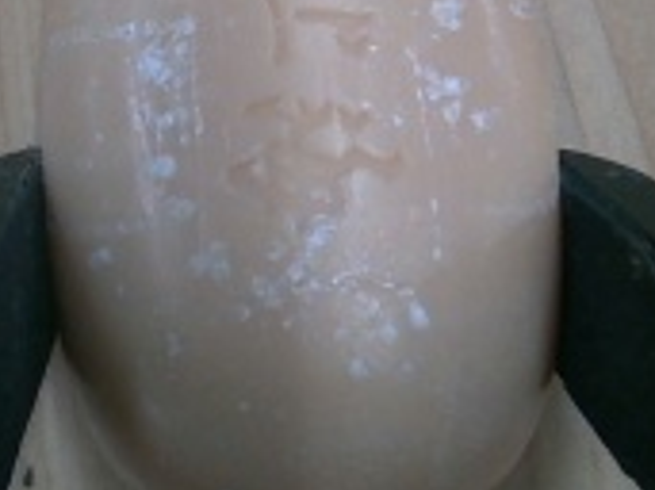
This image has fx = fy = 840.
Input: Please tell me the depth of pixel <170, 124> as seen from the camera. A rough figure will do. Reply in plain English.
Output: The range from the camera to pixel <170, 124> is 7 cm.
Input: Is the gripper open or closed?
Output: Partly open, fingers around an object
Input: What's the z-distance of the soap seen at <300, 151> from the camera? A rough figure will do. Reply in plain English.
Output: From the look of it, the soap seen at <300, 151> is 7 cm from the camera.
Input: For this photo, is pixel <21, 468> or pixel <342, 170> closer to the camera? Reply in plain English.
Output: Comparing pixel <21, 468> and pixel <342, 170>, the smaller distance from the camera belongs to pixel <342, 170>.
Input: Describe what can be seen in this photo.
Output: A smooth, rounded beige object that looks like a bar of soap fills most of the view, with worn markings pressed into its surface and pale, shiny specks scattered over it. A dark gripper finger sits on each side of it. Behind it is a light tan surface that looks like wood.
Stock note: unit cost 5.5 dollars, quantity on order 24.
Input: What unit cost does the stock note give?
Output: The unit cost given is 5.5 dollars.
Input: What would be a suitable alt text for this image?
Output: Close-up of a beige, soap-like bar with shiny specks between two dark gripper fingers.
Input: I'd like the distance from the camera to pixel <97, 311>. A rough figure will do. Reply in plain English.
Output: The depth of pixel <97, 311> is 8 cm.
